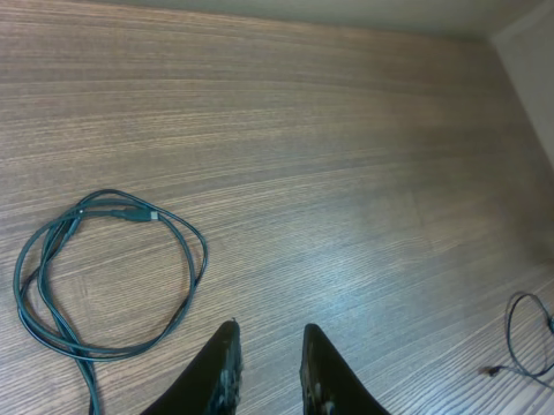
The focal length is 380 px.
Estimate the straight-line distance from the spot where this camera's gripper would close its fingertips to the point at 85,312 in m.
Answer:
0.270

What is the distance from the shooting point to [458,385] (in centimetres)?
48.3

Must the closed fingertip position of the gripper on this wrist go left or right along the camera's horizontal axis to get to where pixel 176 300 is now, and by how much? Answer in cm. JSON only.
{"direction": "left", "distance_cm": 9.2}

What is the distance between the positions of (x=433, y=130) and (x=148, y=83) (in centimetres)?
46.2

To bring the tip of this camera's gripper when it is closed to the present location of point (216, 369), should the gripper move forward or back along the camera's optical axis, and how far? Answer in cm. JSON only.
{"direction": "back", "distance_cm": 2.8}

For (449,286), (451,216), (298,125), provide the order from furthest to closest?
(451,216) → (449,286) → (298,125)

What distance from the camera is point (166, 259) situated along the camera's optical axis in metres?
0.353

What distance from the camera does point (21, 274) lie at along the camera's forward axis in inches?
11.57

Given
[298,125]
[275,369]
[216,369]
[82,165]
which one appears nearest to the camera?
[216,369]

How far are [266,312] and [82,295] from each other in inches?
6.77

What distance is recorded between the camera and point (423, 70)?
2.201ft

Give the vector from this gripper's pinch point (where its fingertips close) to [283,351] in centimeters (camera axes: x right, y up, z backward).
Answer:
(0.8, -11.3, -28.6)

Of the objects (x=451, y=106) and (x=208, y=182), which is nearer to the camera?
(x=208, y=182)

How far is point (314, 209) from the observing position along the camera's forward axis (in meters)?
0.456

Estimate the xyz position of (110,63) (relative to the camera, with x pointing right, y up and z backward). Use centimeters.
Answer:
(-17.3, 14.9, -38.5)

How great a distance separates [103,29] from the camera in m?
0.393

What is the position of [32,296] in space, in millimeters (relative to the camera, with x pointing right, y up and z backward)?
(-194, -71, -293)

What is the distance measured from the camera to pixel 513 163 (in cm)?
72.9

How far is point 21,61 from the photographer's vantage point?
1.125 ft

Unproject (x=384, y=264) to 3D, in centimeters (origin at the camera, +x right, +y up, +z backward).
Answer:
(13.9, -7.4, -48.4)

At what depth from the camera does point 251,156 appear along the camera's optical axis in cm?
43.4

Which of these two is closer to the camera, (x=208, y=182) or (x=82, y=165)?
(x=82, y=165)

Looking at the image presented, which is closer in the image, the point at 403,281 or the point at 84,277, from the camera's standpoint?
the point at 84,277

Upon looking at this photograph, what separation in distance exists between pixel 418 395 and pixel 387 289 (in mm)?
129

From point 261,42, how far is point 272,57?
25 mm

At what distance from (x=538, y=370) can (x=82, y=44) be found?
75.8 centimetres

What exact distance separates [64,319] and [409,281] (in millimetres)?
399
